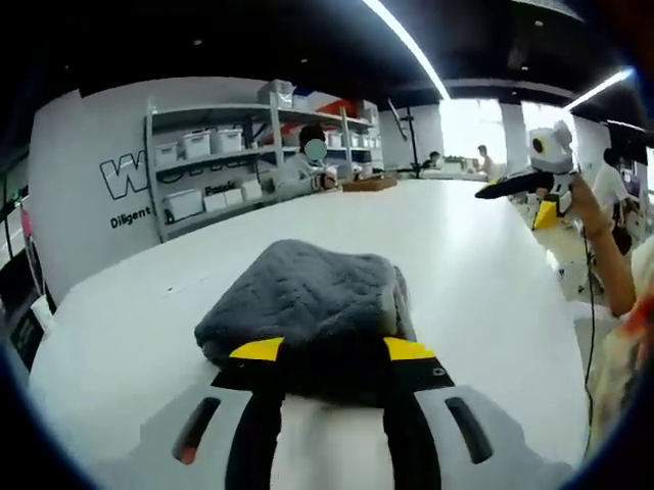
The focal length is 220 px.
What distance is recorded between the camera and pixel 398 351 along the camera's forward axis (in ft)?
0.303

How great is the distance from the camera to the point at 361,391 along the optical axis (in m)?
0.140

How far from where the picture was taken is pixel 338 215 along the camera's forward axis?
2.343ft

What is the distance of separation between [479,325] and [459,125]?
236.49 inches

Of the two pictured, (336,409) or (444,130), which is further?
(444,130)

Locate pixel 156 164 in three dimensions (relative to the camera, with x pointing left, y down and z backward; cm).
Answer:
(165.7, -76.0, -146.0)

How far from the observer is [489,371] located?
0.400 ft

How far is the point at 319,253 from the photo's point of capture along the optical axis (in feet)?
0.824

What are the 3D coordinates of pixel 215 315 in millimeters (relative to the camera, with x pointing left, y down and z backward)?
(97, 60, -156)

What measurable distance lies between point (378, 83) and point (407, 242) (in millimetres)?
4799

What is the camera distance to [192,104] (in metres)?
1.905

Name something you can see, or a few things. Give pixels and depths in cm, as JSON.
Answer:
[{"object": "white tabletop", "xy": [480, 296], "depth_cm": 21.8}, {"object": "folded terry towel", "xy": [307, 306], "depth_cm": 16.4}]

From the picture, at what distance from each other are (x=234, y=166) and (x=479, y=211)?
287.4 cm

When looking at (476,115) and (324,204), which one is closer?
(324,204)

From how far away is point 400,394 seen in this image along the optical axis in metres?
0.061

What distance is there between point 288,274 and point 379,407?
0.478 ft

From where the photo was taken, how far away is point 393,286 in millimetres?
168

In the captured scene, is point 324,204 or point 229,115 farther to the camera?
point 229,115
